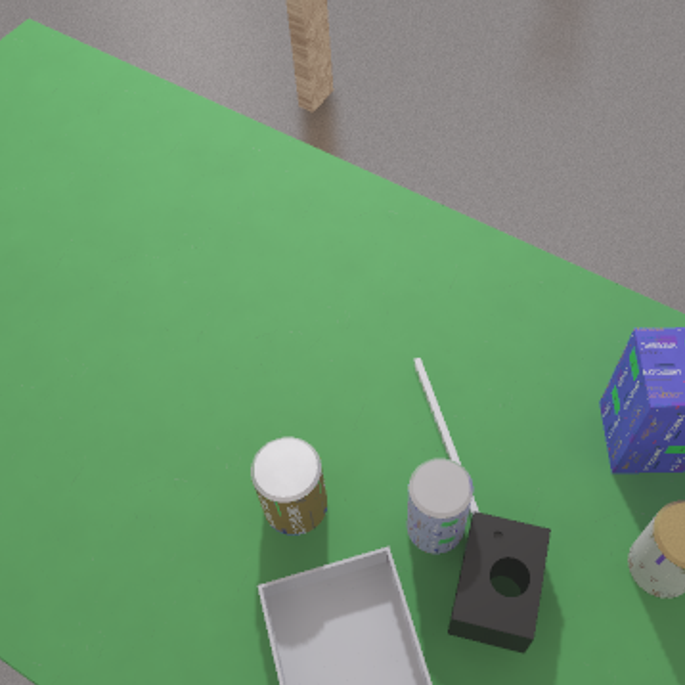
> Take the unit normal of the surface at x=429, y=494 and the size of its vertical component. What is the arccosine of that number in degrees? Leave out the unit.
1
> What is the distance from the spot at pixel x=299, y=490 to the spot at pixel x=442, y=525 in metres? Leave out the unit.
0.152
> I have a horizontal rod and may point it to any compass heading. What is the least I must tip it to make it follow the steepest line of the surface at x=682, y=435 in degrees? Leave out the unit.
90
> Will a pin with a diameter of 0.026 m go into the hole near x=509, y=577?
Yep
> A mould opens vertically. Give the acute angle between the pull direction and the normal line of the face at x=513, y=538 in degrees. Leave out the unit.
0
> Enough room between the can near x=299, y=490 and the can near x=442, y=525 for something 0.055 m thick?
Yep
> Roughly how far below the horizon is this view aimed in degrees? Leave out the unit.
57
